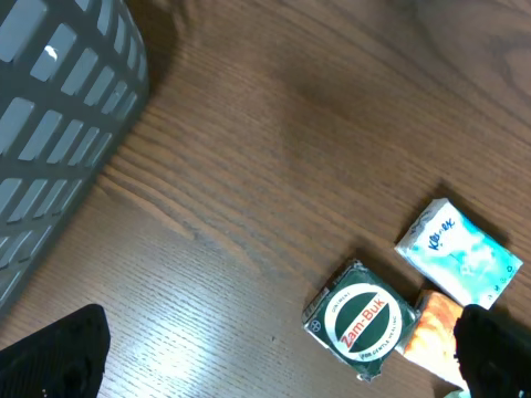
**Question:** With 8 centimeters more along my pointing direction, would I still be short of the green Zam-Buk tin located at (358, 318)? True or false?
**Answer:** true

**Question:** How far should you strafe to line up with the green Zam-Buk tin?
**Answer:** right: 5.8 centimeters

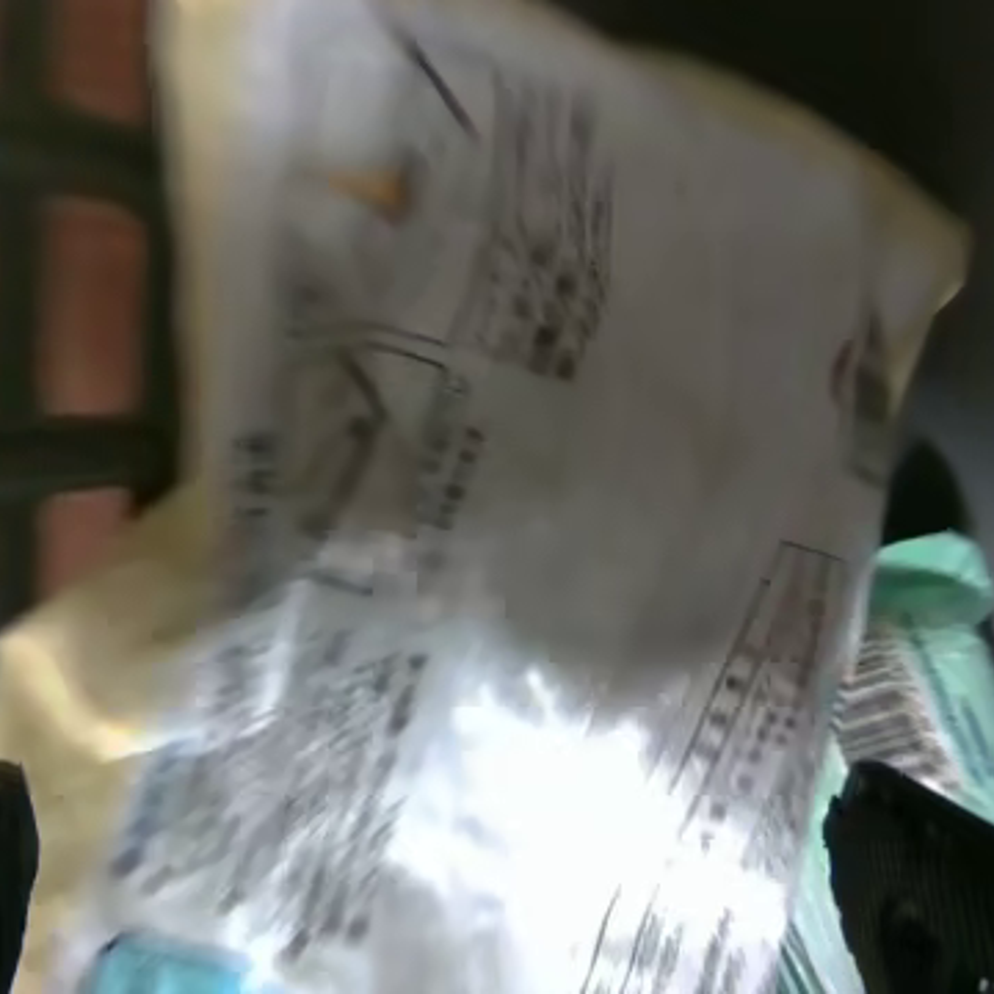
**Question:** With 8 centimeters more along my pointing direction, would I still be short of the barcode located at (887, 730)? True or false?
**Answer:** false

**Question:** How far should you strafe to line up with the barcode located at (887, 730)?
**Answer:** right: 8.0 centimeters

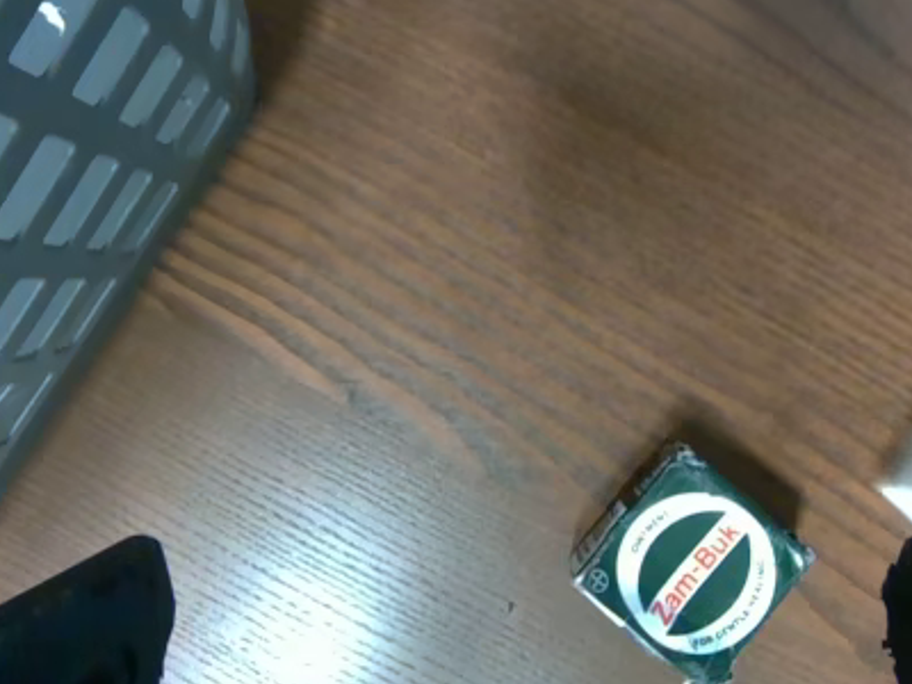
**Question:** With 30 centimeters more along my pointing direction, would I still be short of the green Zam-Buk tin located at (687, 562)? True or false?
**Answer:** false

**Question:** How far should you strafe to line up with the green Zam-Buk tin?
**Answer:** right: 5.8 centimeters

